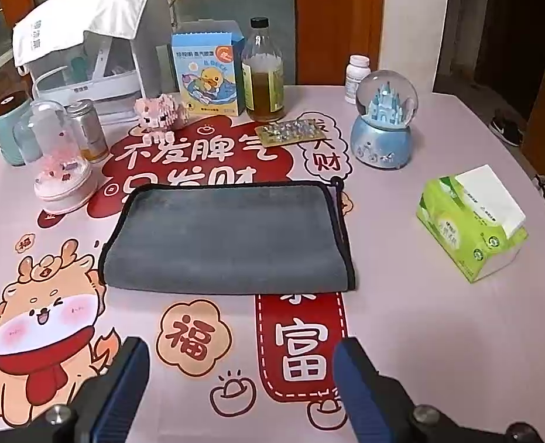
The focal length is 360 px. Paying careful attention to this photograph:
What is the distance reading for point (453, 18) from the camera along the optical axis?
250.9 cm

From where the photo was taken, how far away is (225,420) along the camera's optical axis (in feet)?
0.966

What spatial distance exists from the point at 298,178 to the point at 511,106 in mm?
3036

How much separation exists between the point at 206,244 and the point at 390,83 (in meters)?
0.359

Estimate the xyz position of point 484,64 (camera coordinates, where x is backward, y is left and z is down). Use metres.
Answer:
(-2.636, -1.959, -1.465)

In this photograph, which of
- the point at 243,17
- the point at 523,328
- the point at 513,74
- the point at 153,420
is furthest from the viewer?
the point at 513,74

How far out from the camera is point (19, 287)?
397 mm

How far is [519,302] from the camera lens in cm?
37.9

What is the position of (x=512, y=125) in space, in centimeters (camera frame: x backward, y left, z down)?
(-215.0, -178.4, -73.7)

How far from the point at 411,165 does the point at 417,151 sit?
0.050 meters

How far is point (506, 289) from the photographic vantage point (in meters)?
0.393

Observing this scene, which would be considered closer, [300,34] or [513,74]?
[300,34]

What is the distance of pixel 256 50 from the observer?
57.7cm

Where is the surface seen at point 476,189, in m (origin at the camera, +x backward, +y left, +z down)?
(-0.423, -0.274, -0.046)

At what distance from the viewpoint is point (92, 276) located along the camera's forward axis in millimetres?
413

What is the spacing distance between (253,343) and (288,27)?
0.693 meters

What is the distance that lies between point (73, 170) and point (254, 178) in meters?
0.288

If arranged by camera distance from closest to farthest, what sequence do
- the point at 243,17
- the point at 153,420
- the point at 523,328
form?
the point at 153,420 → the point at 523,328 → the point at 243,17

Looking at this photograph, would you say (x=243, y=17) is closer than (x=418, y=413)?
No

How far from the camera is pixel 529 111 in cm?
231.6

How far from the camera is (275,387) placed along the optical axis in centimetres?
32.0

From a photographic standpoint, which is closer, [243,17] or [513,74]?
[243,17]

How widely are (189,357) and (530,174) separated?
7.705ft
